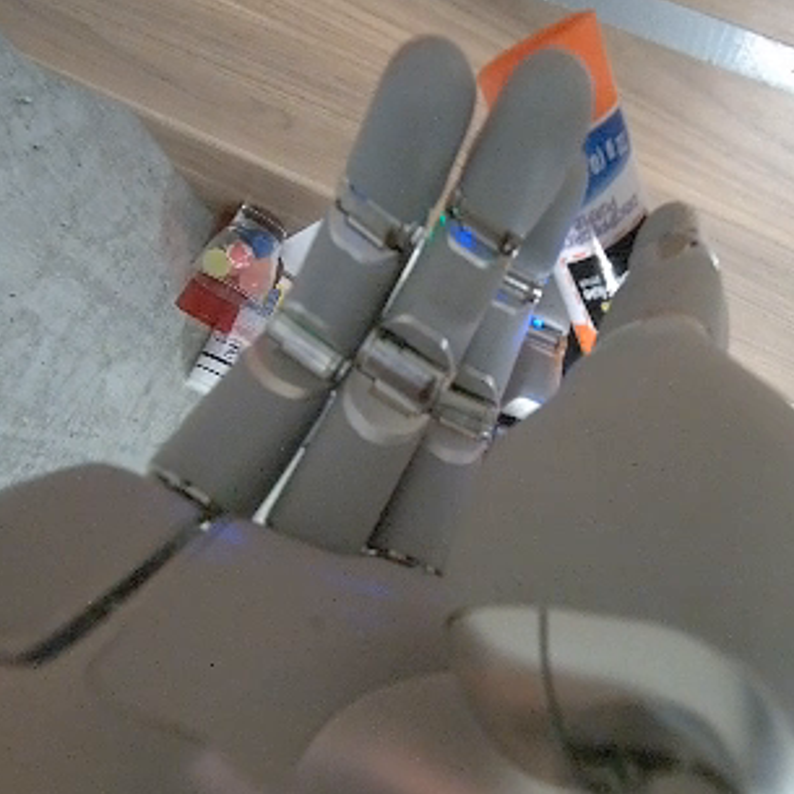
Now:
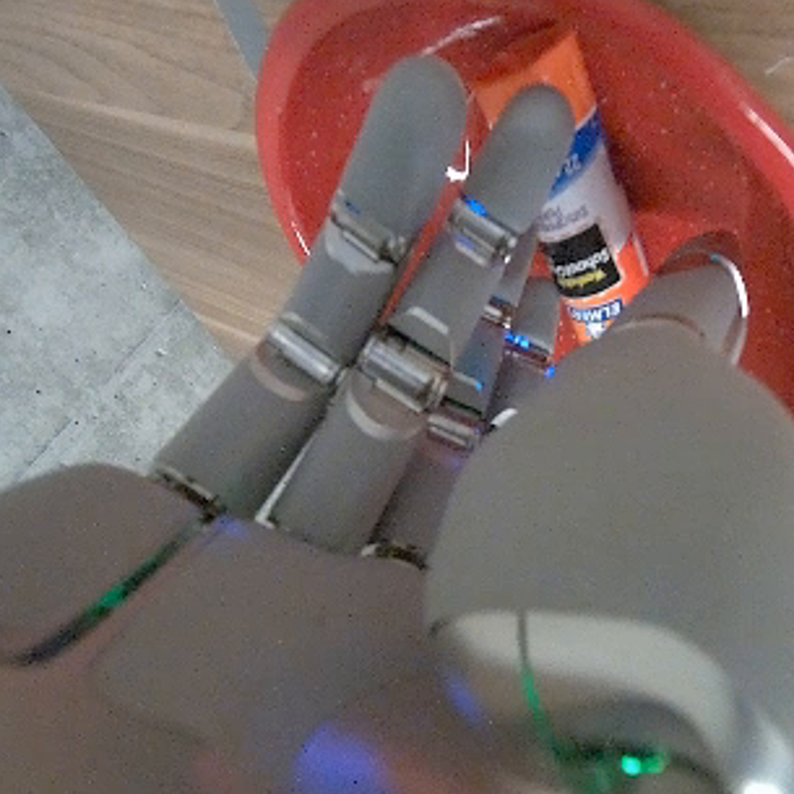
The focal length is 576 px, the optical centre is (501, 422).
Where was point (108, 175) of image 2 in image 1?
out of view
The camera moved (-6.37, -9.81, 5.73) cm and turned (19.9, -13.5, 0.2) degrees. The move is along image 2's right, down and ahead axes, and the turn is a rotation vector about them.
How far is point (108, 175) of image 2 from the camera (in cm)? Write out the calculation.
Match in image 1: out of view, so can't triangulate
Depth by eye: about 34.0 cm
